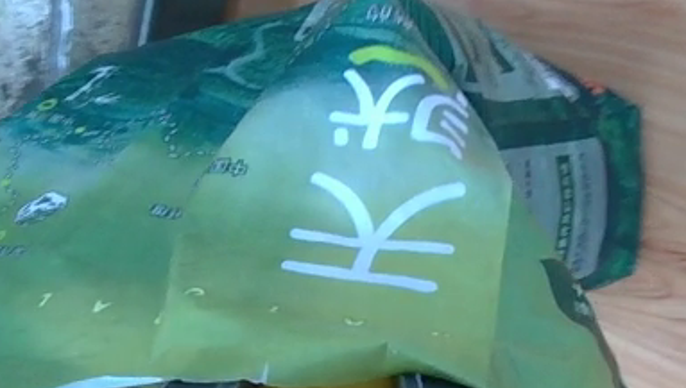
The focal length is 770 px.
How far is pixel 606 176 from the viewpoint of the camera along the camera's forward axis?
24.3cm

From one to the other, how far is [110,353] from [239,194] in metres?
0.041

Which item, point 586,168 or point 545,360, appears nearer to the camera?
point 545,360

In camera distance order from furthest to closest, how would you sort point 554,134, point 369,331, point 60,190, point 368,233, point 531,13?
point 531,13
point 554,134
point 60,190
point 368,233
point 369,331

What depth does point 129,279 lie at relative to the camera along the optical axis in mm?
166

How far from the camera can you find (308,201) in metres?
0.152

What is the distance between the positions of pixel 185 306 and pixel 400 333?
0.131 ft

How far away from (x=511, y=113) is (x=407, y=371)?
119 mm

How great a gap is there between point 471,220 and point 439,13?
79 millimetres

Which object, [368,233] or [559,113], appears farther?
[559,113]

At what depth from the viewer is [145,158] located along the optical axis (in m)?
0.197

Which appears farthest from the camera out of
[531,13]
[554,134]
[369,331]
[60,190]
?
[531,13]

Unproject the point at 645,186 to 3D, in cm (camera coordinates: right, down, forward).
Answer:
(10.6, -0.2, 27.3)

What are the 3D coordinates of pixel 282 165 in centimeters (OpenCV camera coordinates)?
(-1.3, -0.6, 15.9)

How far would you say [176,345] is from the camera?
0.127m

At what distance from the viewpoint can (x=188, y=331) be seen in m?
0.130

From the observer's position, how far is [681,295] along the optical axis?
269mm

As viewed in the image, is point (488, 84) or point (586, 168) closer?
point (488, 84)

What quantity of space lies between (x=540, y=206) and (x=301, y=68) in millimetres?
81

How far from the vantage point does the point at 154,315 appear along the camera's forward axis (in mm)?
154

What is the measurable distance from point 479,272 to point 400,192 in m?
0.023

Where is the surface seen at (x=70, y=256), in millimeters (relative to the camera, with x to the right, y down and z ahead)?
(-63, 15, 174)

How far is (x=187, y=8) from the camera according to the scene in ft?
1.076
